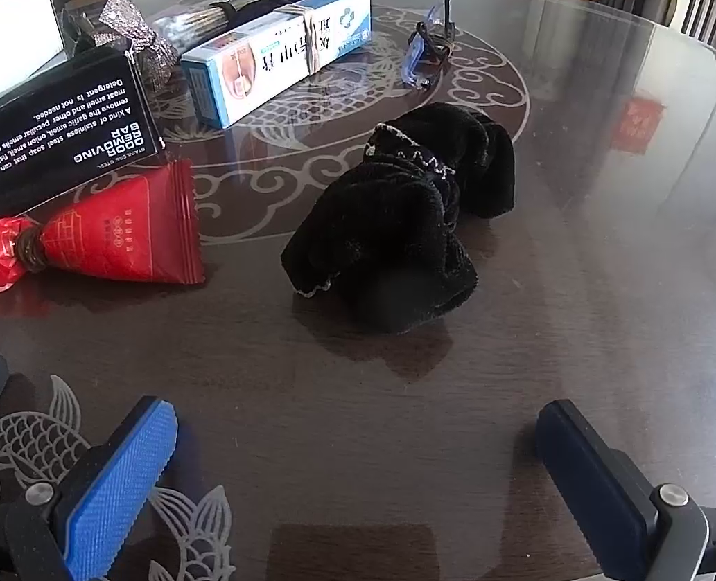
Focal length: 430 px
Question: The point at [245, 150] — depth (metres)? Just the number.
Answer: 0.211

Question: The point at [486, 131] — depth (metres)? Just the number.
Answer: 0.148

Question: The point at [488, 306] — depth (metres)? Just the number.
Answer: 0.155

Question: The point at [667, 82] — depth (metres)? Just the number.
Answer: 0.313

Question: The point at [258, 525] — depth (metres)? Just the number.
Answer: 0.109

Question: The point at [297, 239] — depth (metres)? Just the number.
Answer: 0.137

Question: Range to the point at [373, 305] (metres)? Just the number.
Answer: 0.131

Question: distance the point at [245, 150] and the point at [258, 525]
Give it in metres. Just the number.
Answer: 0.178

